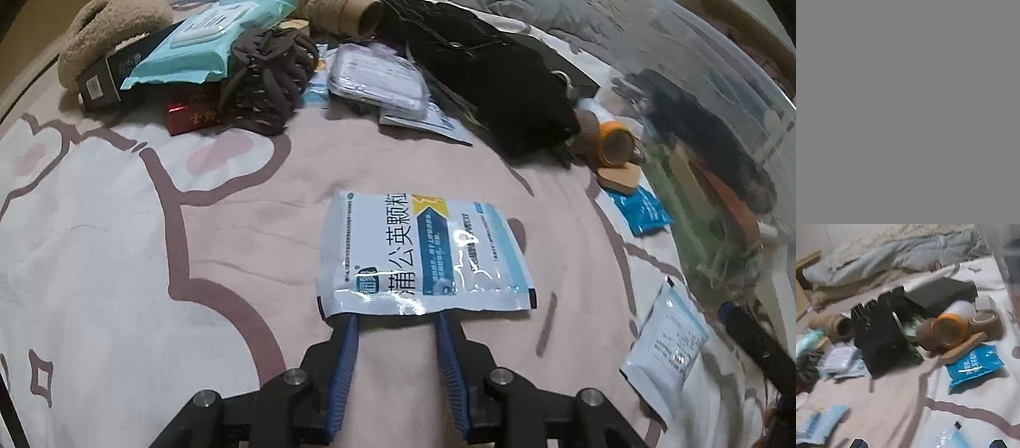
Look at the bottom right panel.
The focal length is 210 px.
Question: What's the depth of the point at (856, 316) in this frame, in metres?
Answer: Roughly 0.439 m.

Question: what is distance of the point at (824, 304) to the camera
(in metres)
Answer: It's roughly 0.998 m from the lens.

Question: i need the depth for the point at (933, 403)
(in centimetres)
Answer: Somewhere near 20.3 cm.

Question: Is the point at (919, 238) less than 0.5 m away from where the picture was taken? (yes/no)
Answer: No.

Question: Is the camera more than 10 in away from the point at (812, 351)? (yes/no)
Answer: Yes.

